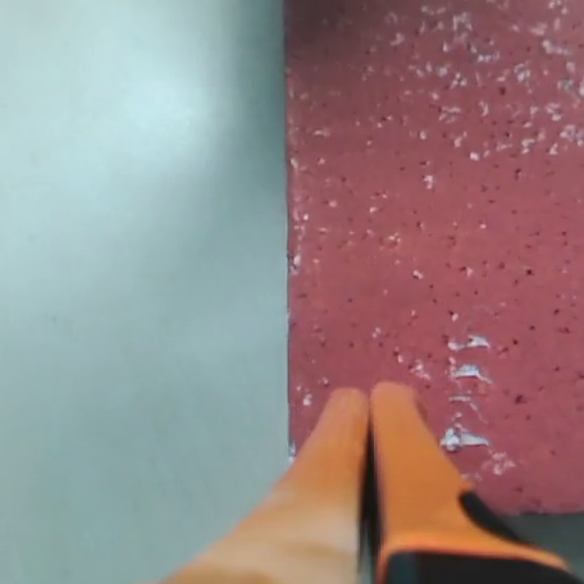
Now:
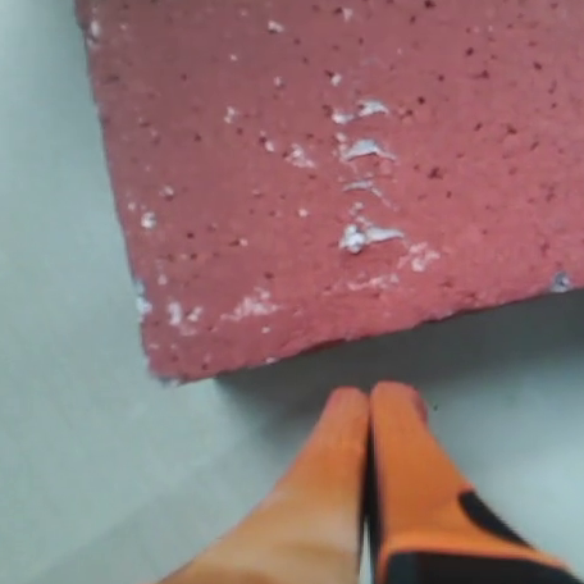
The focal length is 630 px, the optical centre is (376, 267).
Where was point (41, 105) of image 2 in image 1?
[243, 321]
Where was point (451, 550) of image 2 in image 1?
on the gripper
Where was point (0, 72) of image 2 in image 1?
[215, 296]
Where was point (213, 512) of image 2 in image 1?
out of view
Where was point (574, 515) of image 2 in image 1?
out of view
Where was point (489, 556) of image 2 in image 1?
on the gripper
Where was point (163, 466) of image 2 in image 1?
out of view
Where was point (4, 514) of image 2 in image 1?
out of view
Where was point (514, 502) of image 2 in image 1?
out of view
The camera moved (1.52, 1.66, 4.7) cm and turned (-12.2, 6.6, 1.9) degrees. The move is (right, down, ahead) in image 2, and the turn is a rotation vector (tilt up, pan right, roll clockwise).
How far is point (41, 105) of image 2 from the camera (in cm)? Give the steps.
Match in image 1: (243, 321)
Lens distortion: small
With the camera's turn undone = (243, 321) rotated by (12.2, -6.6, -1.9) degrees = (164, 192)
Parallax in x = 164 - 41 = 123 px
Pixels from centre = 164 - 376 = -212 px
Depth = (focal length × move right - pixels from centre × move ahead) / parallax = (630 × 1.52 - (-212) × 4.7) / 123 = (957.6 - (-996.4)) / 123 = 1954 / 123 = 15.9 cm
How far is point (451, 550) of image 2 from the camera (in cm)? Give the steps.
Match in image 1: it moves with the camera, so can't triangulate
Estimated depth ≈ 6.8 cm
